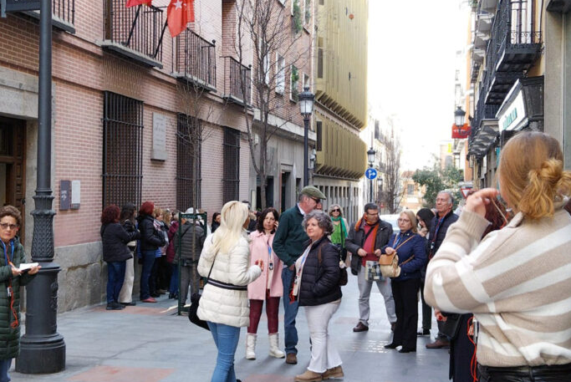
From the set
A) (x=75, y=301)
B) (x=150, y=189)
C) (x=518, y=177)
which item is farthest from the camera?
(x=150, y=189)

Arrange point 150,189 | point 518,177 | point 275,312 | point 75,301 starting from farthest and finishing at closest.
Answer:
point 150,189 > point 75,301 > point 275,312 > point 518,177

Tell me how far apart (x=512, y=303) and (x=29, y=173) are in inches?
415

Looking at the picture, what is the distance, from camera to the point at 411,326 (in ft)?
28.9

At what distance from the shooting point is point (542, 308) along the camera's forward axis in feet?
8.16

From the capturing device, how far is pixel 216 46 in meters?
20.1

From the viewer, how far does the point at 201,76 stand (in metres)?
18.0

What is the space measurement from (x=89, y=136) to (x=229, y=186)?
8385mm

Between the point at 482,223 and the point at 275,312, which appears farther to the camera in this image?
the point at 275,312

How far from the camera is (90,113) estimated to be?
519 inches

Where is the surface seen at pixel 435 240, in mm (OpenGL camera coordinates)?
(1894, -622, -8819)

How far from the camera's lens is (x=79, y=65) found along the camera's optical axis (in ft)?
41.8

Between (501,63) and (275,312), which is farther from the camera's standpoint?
(501,63)

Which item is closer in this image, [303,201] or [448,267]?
[448,267]

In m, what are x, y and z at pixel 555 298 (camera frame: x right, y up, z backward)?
(0.97, -0.39, -2.48)

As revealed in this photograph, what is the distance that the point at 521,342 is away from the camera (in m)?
2.50

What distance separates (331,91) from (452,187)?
17044 mm

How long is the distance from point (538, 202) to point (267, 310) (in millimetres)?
6476

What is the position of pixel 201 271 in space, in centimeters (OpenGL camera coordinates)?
(-70, -68, -607)

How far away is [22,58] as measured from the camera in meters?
11.0

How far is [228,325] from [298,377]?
173 centimetres

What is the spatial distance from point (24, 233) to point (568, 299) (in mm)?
10433

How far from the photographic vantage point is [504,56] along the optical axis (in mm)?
13233
